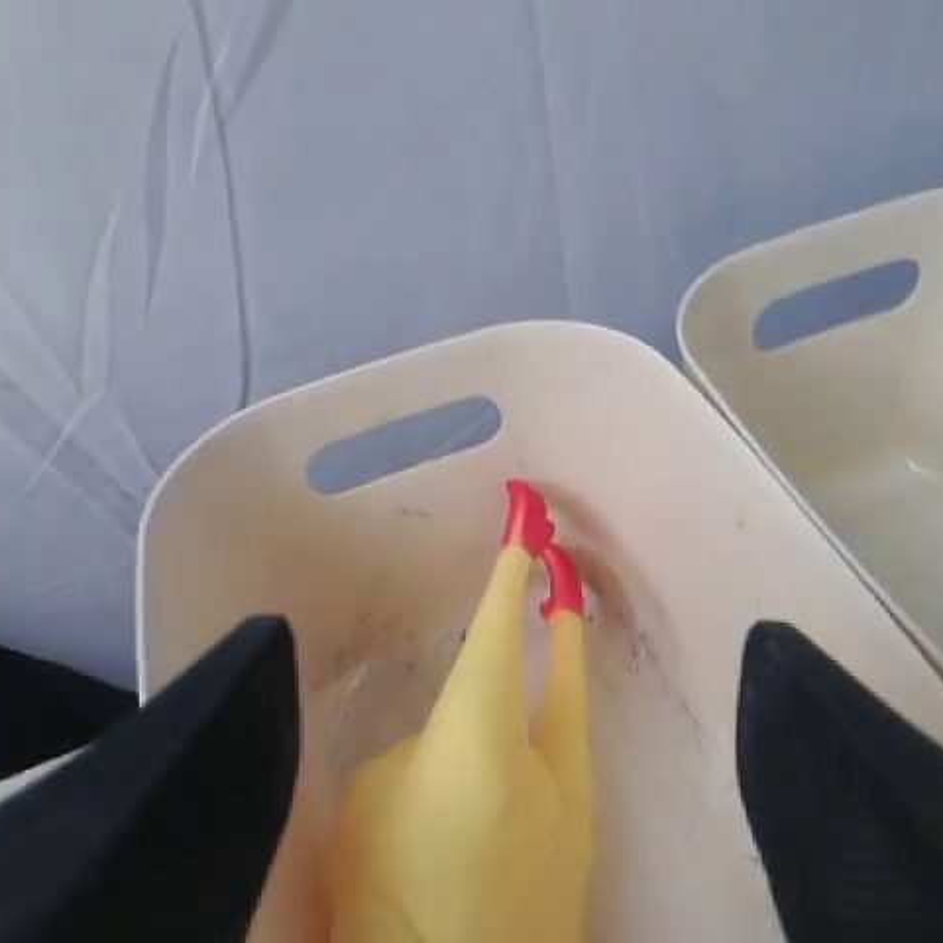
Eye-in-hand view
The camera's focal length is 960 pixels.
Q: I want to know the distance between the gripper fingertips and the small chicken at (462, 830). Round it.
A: 0.16 m.
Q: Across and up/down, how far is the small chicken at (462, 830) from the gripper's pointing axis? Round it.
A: Left 0.01 m and down 0.12 m.
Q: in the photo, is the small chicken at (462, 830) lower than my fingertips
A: Yes.
